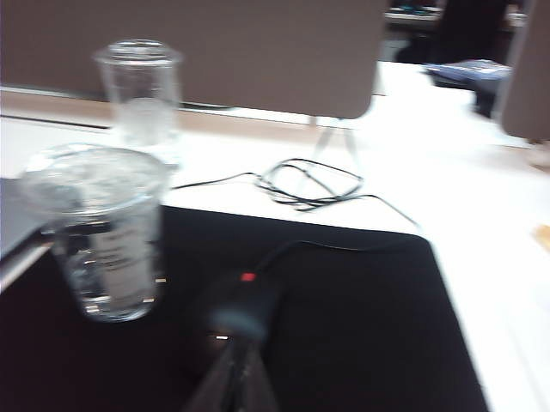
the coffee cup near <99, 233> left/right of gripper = left
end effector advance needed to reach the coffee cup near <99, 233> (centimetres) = 13.1
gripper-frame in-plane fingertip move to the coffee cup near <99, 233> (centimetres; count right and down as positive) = -10.4, 5.8
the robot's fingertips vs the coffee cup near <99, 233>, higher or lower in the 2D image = lower
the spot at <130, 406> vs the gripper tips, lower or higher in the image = lower
